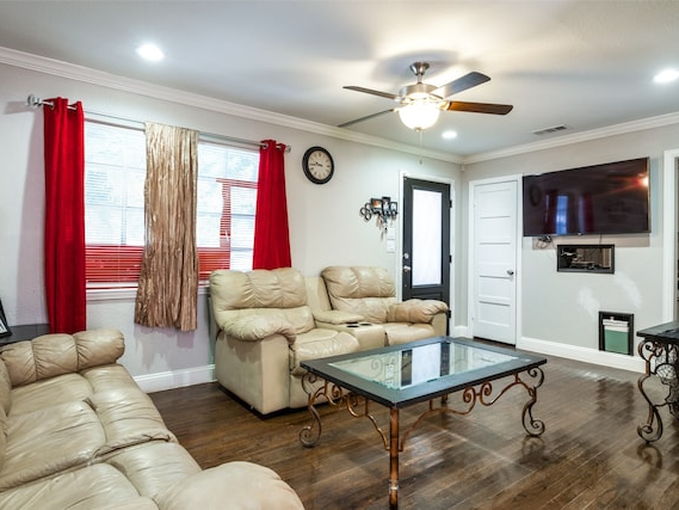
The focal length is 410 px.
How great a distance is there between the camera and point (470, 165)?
5908mm

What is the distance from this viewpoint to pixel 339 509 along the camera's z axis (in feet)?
6.34

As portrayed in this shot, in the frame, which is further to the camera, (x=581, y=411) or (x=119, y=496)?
(x=581, y=411)

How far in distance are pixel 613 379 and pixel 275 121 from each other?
13.7ft

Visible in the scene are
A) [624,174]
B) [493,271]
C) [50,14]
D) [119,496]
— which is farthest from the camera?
[493,271]

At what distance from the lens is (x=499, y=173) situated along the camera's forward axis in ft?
18.2

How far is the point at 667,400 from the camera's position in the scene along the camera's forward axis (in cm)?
288

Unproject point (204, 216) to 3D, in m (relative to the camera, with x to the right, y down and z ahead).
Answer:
(-1.23, -0.35, 3.78)

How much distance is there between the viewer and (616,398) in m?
3.46

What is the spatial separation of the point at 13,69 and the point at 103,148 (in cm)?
73

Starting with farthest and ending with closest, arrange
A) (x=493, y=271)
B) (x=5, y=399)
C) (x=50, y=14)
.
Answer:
(x=493, y=271) > (x=50, y=14) > (x=5, y=399)

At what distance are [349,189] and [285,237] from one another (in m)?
1.08

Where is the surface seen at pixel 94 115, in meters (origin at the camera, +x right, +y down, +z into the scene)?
(-1.90, -1.09, 3.21)

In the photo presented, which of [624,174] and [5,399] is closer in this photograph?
[5,399]

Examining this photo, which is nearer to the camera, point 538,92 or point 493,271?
point 538,92

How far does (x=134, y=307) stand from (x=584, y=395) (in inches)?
152

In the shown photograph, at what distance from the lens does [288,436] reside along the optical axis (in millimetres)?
2692

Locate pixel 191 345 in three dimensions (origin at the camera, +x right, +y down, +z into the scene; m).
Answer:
(-1.33, 0.81, 3.70)

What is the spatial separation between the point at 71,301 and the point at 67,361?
79cm

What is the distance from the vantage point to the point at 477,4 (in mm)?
2241

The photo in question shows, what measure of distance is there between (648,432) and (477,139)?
3.42 meters

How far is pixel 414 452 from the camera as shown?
250 centimetres

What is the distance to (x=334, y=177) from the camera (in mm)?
4645
